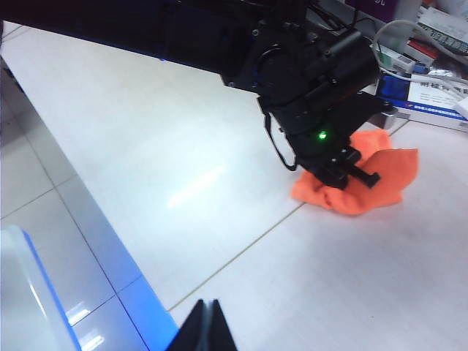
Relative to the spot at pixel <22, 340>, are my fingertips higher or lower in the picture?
higher
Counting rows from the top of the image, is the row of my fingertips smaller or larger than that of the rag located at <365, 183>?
larger
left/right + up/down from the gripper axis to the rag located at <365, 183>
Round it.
16 centimeters right, 14 centimeters down
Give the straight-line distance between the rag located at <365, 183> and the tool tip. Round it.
34 centimeters
